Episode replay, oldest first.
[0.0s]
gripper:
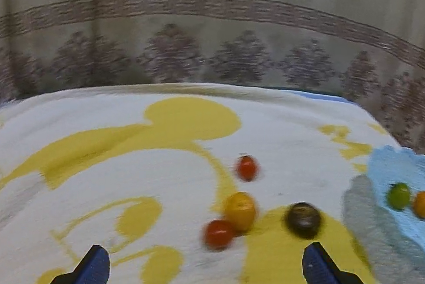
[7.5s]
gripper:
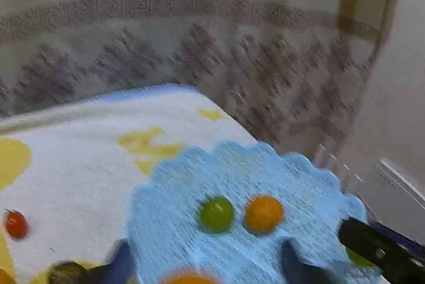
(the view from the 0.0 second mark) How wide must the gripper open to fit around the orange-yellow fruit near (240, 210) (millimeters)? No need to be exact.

35 mm

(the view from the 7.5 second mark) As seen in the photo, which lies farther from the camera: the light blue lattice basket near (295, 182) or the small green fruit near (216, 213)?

the light blue lattice basket

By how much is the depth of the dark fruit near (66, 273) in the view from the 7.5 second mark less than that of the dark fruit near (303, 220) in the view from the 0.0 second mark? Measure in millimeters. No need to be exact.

69 mm

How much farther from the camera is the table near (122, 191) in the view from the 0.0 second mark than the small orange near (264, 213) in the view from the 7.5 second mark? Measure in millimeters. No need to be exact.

46 mm

